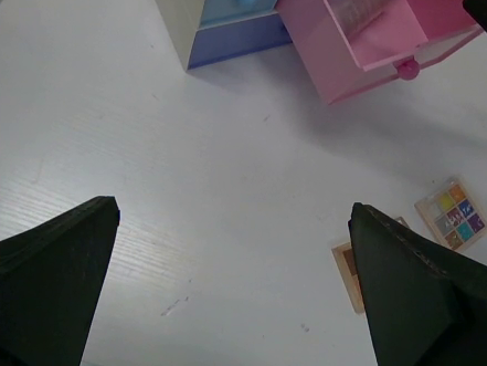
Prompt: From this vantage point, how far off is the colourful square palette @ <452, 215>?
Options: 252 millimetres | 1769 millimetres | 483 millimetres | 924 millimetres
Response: 483 millimetres

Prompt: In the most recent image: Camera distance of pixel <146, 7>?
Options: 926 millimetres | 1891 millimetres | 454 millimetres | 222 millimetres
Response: 454 millimetres

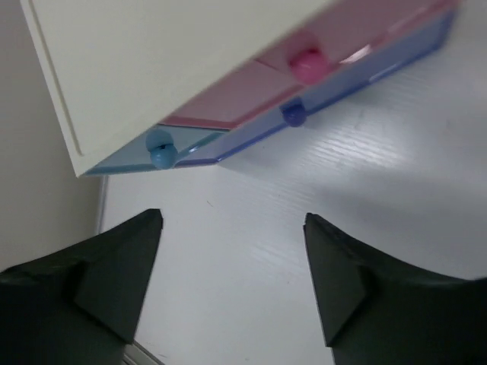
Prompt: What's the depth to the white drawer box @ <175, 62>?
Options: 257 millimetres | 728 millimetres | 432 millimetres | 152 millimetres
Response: 152 millimetres

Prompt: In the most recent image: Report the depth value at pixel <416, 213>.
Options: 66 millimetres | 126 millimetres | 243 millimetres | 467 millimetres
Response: 243 millimetres

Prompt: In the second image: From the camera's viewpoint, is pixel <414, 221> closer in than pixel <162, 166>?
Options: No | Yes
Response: No

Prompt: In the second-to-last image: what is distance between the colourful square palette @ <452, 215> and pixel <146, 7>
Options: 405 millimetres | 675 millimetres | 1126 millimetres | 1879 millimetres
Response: 405 millimetres

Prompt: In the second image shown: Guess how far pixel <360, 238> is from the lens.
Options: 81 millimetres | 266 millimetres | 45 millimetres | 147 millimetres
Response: 266 millimetres

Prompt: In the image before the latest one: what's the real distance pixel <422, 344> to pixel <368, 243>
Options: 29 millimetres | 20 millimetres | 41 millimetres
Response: 41 millimetres

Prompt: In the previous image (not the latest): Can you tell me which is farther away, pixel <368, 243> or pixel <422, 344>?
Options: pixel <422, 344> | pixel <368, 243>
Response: pixel <368, 243>

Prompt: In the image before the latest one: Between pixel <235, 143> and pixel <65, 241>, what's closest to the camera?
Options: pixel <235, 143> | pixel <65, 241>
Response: pixel <65, 241>

